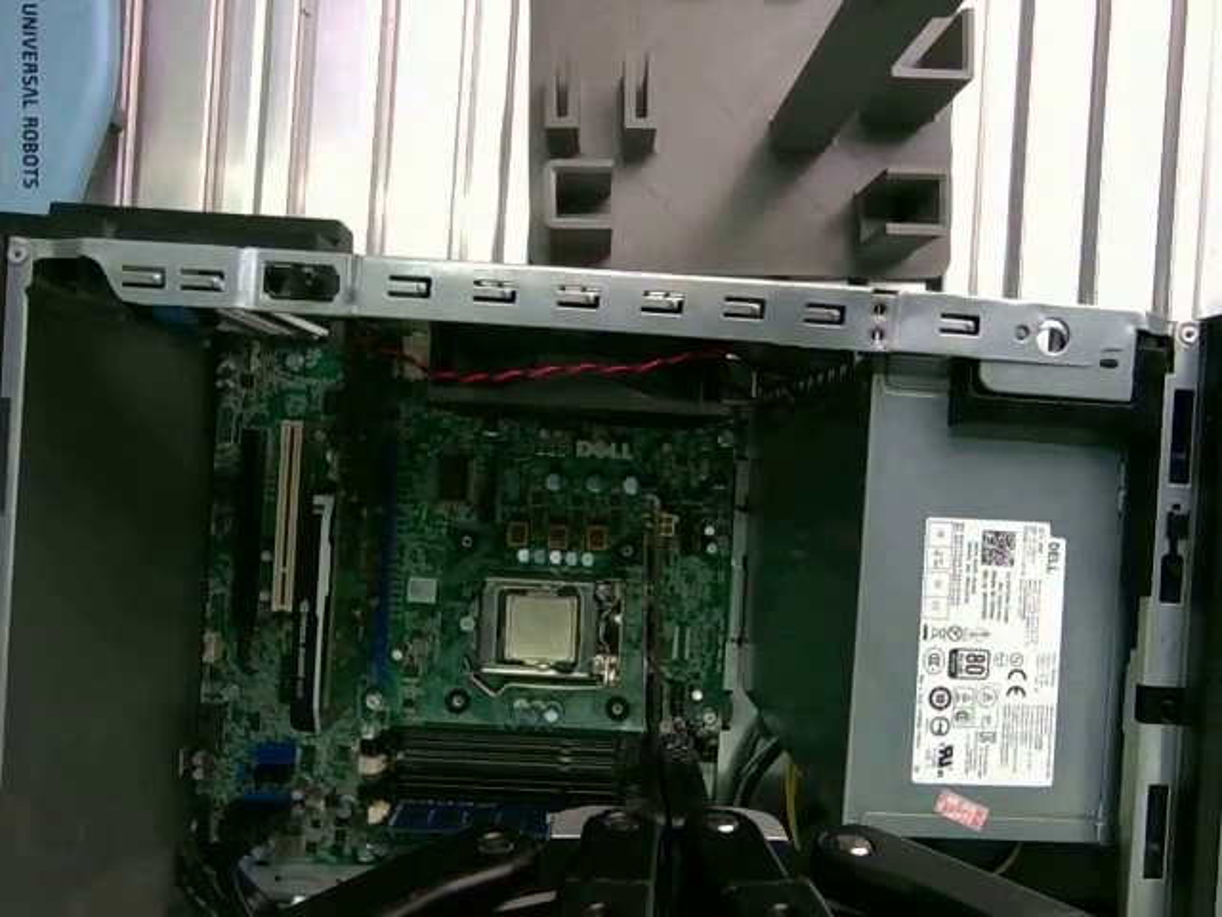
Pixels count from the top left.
In a horizontally flipped print of this photo, which half, right or left, should you tell a friend to check for the grey power supply located at [900, 495]?
left
A puck slides from the grey power supply located at [900, 495] horizontally toward the left border of the image. Will it go over the image's central vertical line?
yes
